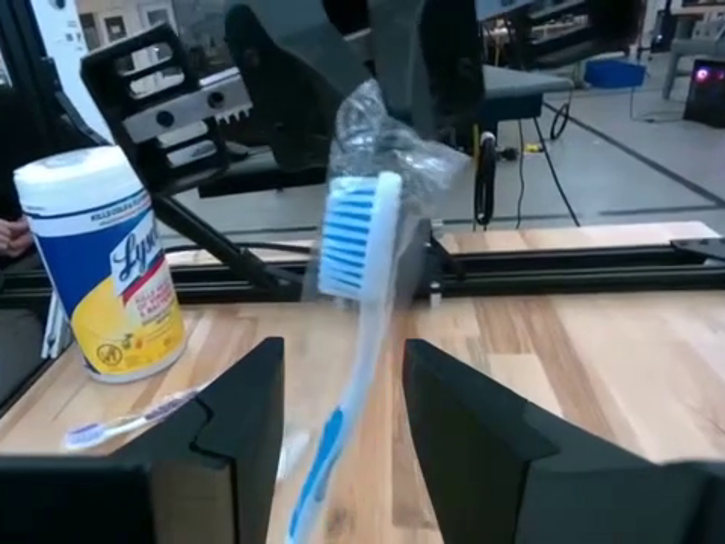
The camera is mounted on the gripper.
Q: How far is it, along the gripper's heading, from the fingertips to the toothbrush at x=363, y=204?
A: around 0.6 centimeters
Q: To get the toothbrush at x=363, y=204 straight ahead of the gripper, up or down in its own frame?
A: up
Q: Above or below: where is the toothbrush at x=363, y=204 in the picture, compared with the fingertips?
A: above
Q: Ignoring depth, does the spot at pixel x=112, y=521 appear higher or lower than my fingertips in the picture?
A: lower
